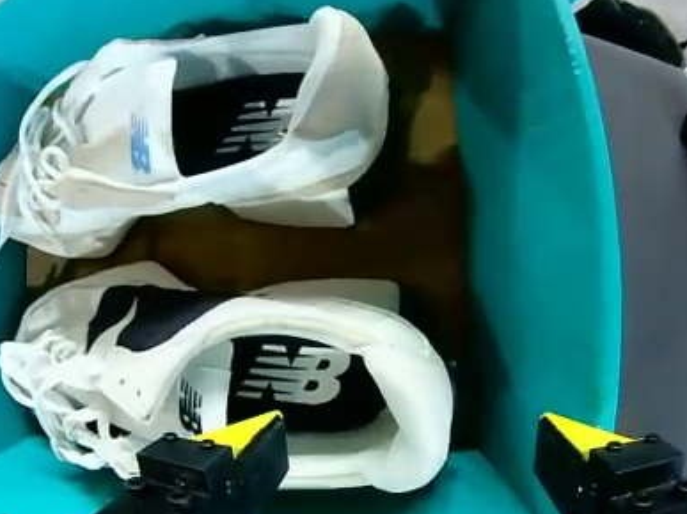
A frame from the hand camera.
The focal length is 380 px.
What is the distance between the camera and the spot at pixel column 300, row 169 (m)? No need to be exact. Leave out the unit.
0.14

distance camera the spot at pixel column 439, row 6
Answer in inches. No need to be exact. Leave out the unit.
8

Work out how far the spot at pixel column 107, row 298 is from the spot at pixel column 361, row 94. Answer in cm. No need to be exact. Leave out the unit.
16

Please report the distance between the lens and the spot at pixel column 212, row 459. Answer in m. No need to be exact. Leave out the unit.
0.07

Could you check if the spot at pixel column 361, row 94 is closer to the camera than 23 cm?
yes

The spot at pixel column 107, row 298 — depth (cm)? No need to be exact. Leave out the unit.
17

